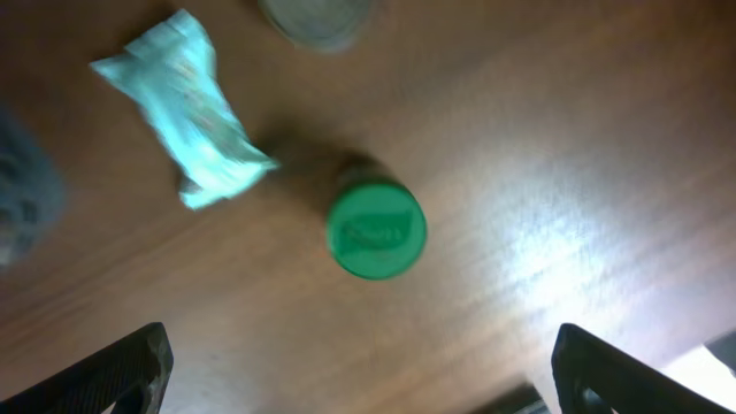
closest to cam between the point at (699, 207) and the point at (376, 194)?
point at (376, 194)

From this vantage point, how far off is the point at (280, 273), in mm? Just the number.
333

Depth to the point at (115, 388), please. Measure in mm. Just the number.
74

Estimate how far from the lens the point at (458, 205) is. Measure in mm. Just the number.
328

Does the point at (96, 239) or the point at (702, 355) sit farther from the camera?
point at (702, 355)

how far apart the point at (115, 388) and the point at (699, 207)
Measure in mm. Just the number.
456

